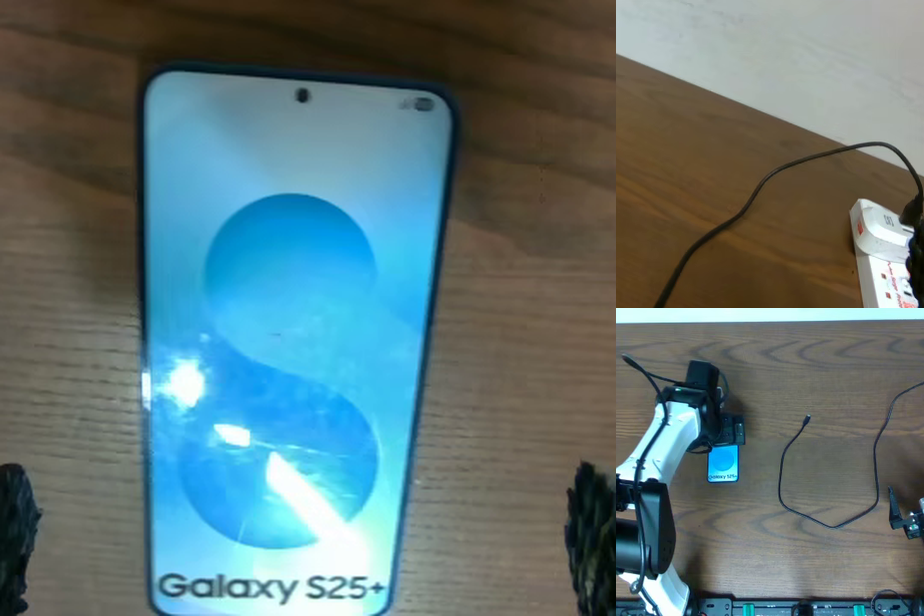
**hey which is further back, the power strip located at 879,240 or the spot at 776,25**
the spot at 776,25

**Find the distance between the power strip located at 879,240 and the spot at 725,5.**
approximately 438 millimeters

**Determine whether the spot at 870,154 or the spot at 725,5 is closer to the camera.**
the spot at 725,5

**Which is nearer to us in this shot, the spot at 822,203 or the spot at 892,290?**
the spot at 892,290

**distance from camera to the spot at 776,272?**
approximately 318 millimeters

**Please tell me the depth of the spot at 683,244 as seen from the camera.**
approximately 305 millimeters

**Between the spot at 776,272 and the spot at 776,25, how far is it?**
approximately 405 millimeters

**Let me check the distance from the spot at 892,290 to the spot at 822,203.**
approximately 146 millimeters

